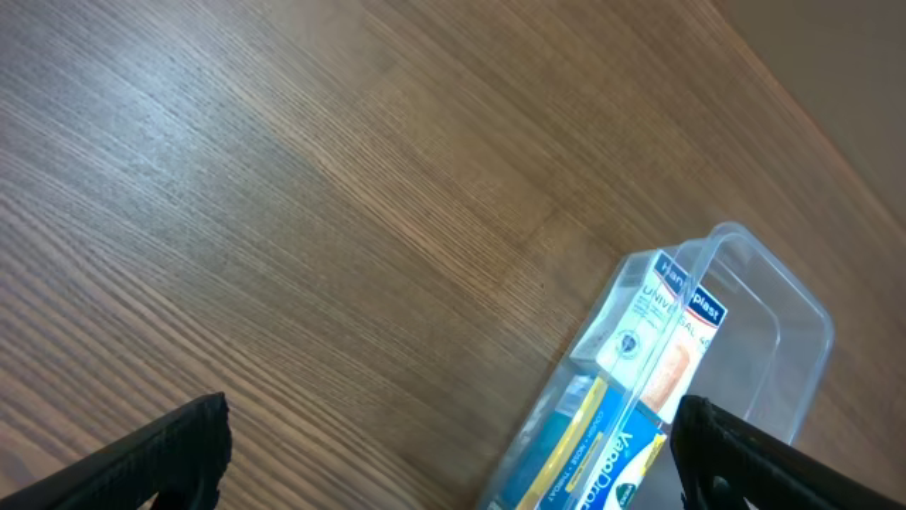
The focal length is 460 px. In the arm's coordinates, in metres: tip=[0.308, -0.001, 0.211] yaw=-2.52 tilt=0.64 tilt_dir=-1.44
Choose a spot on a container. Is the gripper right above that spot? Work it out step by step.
Container: pixel (746, 346)
Going straight down, the gripper lands at: (338, 337)
Error right in the picture ≈ 0.378 m
Error up in the picture ≈ -0.015 m
Picture right, in the arm's axes = (cos(yaw), sin(yaw)) = (cos(-2.52), sin(-2.52)) = (-0.813, -0.582)
Picture up, in the arm's axes = (-sin(yaw), cos(yaw)) = (0.582, -0.813)
Move = error right × picture right + error up × picture up = 0.378 × (-0.813, -0.582) + (-0.015) × (0.582, -0.813) = (-0.316, -0.208) m
Target = tip + move = (0.308, -0.001) + (-0.316, -0.208) = (-0.008, -0.209) m
Length of the move = √((-0.316)² + (-0.208)²) = 0.378 m
Lined up (within 0.02 m)? 0.378 ≥ 0.02, so no
